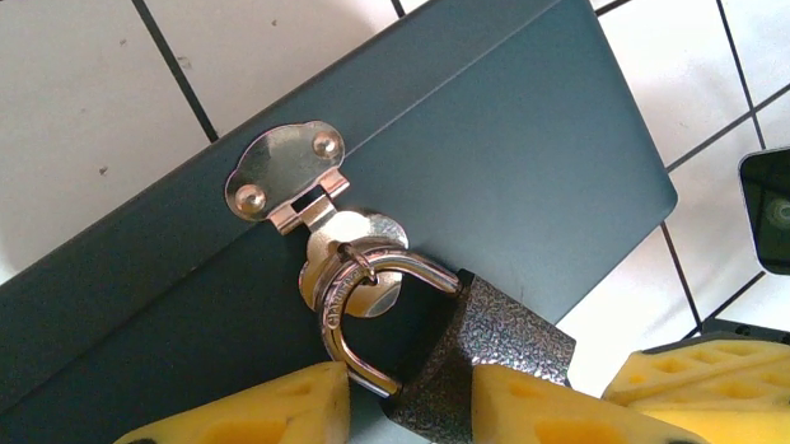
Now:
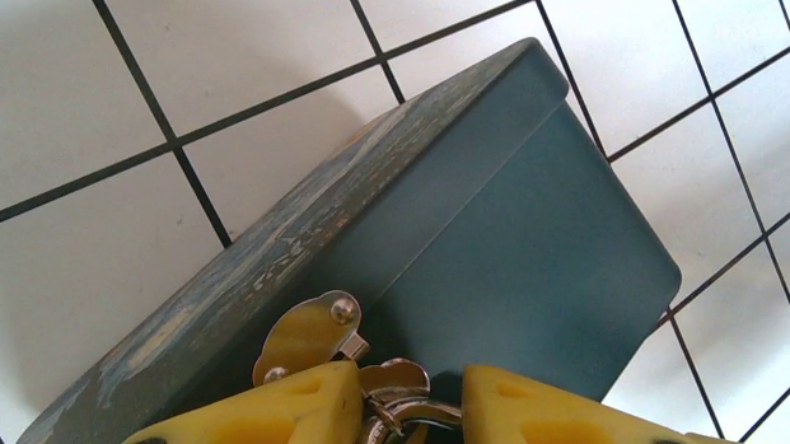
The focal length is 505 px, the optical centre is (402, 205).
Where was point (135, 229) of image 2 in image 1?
[75, 46]
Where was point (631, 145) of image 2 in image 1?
[614, 3]
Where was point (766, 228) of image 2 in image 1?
[755, 104]
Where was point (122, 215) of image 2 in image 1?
[60, 30]
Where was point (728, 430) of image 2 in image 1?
[701, 303]
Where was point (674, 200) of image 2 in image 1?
[659, 65]
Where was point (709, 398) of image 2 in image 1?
[684, 271]
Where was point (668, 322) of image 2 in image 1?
hidden
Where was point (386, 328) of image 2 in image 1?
moved
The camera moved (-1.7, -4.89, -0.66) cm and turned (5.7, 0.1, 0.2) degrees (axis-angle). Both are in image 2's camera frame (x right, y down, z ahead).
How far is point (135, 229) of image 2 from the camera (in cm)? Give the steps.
Same point in image 1: (75, 46)
Lens distortion: small
Corrected for the turn = (75, 46) rotated by (-5.7, -0.1, -0.2) degrees = (82, 101)
Parallax in y = 101 - 229 = -128 px
Pixels from centre = 101 - 205 = -104 px
Depth = (focal length × move down - pixels from centre × move ahead) / parallax = (505 × (-4.89) - (-104) × (-0.66)) / (-128) = (-2469.45 - 68.64) / (-128) = -2538.09 / (-128) = 19.8 cm
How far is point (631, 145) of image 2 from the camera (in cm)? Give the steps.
Same point in image 1: (614, 3)
Lens distortion: small
Corrected for the turn = (614, 3) rotated by (-5.7, -0.1, -0.2) degrees = (605, 59)
Parallax in y = 59 - 145 = -86 px
Pixels from centre = 59 - 205 = -146 px
Depth = (focal length × move down - pixels from centre × move ahead) / parallax = (505 × (-4.89) - (-146) × (-0.66)) / (-86) = (-2469.45 - 96.36) / (-86) = -2565.81 / (-86) = 29.8 cm
